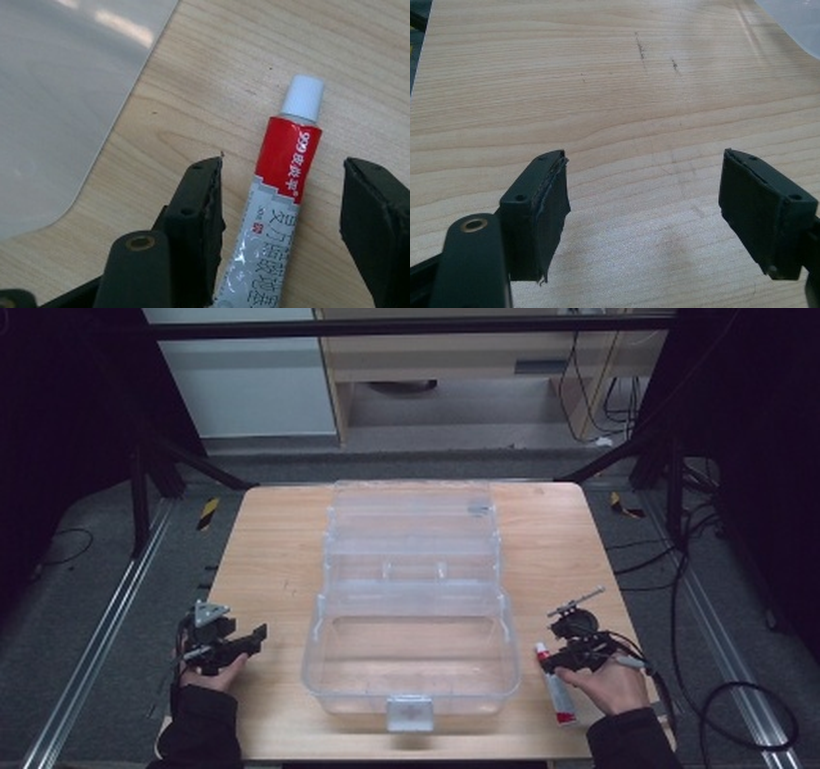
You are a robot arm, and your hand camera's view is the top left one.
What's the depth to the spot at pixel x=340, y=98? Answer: 14.2 centimeters
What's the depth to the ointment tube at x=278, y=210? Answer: 12.7 centimeters
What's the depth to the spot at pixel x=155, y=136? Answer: 15.6 centimeters
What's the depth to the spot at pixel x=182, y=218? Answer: 7.3 centimeters
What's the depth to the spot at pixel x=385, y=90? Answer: 13.8 centimeters
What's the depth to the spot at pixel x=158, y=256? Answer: 6.6 centimeters
